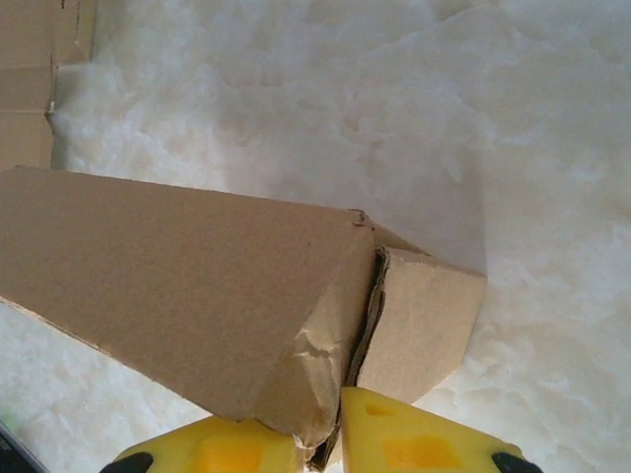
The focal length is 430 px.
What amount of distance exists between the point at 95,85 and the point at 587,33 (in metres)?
0.390

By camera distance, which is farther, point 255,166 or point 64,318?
point 255,166

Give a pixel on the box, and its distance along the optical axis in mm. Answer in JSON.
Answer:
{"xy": [159, 264], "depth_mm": 95}

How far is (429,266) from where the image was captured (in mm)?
122

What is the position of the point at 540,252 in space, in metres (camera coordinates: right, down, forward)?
(0.111, 0.008, 0.209)

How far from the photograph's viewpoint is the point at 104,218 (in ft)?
0.386

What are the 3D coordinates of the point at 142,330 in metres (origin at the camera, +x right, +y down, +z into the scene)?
(-0.032, 0.018, 0.080)

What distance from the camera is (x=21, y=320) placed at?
0.448m

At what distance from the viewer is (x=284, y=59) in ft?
0.959

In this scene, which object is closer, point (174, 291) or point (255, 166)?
point (174, 291)

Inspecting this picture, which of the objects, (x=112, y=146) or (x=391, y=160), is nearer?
(x=391, y=160)

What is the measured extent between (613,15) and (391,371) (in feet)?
0.657

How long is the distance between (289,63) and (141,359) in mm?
256

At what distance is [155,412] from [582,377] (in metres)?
0.302

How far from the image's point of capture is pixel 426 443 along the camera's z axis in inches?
2.74

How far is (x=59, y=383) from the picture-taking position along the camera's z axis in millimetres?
409

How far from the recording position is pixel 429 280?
12.5 centimetres

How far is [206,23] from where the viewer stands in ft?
1.087
